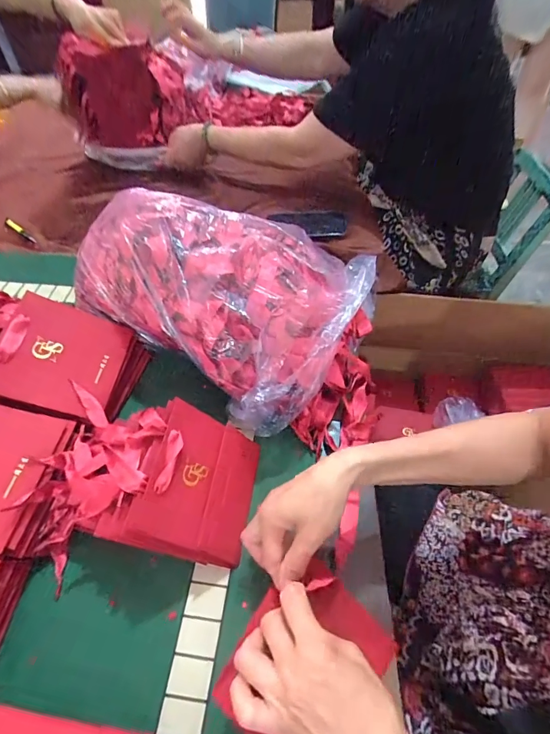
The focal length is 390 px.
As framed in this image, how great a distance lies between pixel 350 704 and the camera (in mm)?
256

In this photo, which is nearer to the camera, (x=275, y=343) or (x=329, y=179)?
(x=275, y=343)

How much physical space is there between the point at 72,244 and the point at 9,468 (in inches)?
20.05

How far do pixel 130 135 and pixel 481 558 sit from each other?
108.6cm

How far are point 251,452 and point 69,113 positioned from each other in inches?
38.93

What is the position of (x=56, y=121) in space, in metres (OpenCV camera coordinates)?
(-0.551, -0.618, 0.971)

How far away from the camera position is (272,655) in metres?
0.28

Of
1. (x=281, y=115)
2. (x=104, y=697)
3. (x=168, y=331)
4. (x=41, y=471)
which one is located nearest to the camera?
(x=104, y=697)

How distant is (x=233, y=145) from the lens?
85.7 centimetres

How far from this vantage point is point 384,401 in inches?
40.25

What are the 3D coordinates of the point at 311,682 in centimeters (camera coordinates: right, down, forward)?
(2.5, 21.0, 25.7)

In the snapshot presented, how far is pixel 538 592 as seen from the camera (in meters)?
0.39

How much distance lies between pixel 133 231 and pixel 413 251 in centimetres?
63.1

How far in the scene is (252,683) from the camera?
276mm

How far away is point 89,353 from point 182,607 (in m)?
0.32

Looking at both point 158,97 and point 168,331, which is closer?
point 168,331

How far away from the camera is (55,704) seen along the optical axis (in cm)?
35.4

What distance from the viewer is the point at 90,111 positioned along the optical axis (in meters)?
0.92

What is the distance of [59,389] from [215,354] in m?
0.20

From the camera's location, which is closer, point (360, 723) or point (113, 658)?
point (360, 723)

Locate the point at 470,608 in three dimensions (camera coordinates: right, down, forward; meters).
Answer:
(0.223, 0.277, 0.441)

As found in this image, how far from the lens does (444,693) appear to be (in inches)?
17.00

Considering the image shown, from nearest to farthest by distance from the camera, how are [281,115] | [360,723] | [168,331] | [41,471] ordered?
[360,723], [41,471], [168,331], [281,115]
